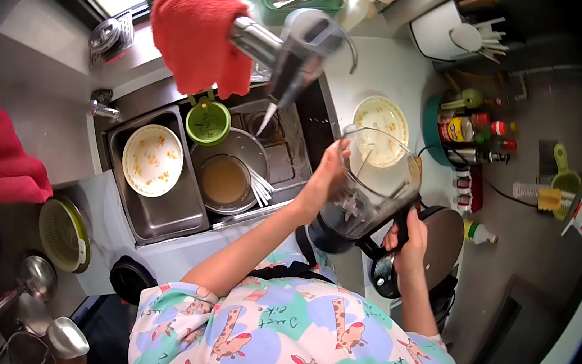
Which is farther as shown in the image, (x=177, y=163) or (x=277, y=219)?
(x=177, y=163)

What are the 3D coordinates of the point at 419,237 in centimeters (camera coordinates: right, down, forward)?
(20.5, 8.7, 30.1)

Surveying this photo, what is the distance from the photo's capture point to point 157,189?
56.1 cm

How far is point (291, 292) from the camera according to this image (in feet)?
0.978

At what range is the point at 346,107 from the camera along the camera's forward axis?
61.1 centimetres

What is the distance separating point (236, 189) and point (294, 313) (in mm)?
467

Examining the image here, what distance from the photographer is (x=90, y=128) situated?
430mm

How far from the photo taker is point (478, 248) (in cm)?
92.9

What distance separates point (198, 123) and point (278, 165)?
310 millimetres

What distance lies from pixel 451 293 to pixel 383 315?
2.852 ft

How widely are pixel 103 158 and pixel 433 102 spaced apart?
3.382 feet

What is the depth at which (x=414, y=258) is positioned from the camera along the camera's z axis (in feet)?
1.001

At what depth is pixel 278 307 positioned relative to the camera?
260 mm

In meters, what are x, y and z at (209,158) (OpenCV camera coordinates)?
(-0.249, -0.074, 0.643)

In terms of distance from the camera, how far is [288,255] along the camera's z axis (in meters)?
0.494

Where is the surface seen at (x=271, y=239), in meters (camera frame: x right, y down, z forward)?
(-0.031, 0.093, 0.348)

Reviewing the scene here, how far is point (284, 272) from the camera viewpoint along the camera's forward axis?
1.376 feet

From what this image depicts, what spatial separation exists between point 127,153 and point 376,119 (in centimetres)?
75.0

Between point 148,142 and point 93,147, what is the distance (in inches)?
7.26
